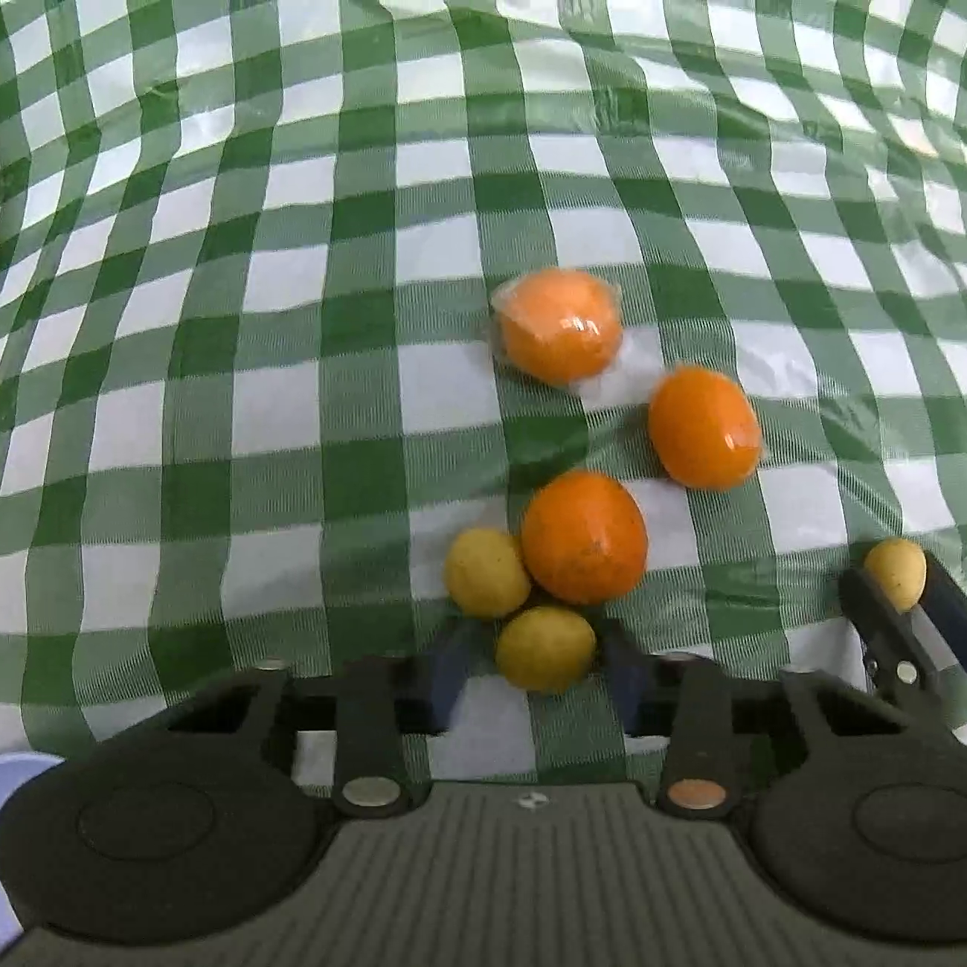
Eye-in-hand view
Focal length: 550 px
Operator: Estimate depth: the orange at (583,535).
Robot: 5.7 inches.
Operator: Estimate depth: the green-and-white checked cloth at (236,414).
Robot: 6.6 inches.
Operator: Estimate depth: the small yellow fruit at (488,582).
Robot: 6.0 inches.
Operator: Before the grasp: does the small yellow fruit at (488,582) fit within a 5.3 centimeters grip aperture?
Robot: Yes.
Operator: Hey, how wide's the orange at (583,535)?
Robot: 1.4 inches.
